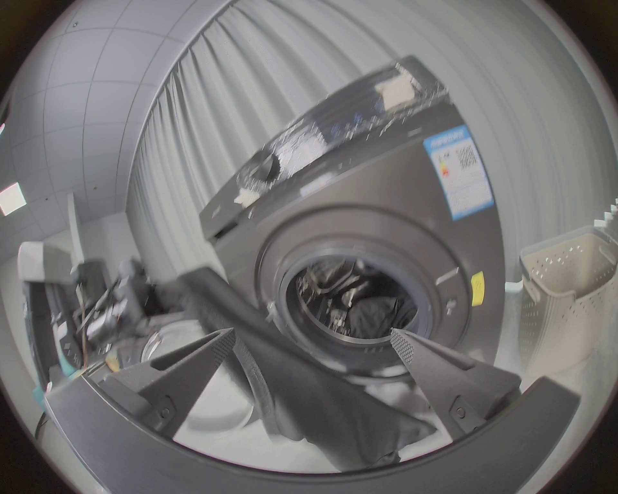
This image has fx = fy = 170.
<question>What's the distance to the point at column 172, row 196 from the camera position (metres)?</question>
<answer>Close to 1.401 metres.</answer>
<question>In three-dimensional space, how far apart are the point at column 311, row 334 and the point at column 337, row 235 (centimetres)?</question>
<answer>Best guess: 29.8 centimetres.</answer>
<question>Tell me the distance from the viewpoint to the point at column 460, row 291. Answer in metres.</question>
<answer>0.206 metres from the camera.</answer>
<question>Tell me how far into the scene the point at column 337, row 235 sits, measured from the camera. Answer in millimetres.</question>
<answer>Somewhere near 275 millimetres.</answer>
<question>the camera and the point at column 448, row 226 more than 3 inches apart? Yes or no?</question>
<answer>Yes</answer>
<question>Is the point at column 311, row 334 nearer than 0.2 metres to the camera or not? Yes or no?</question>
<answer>No</answer>
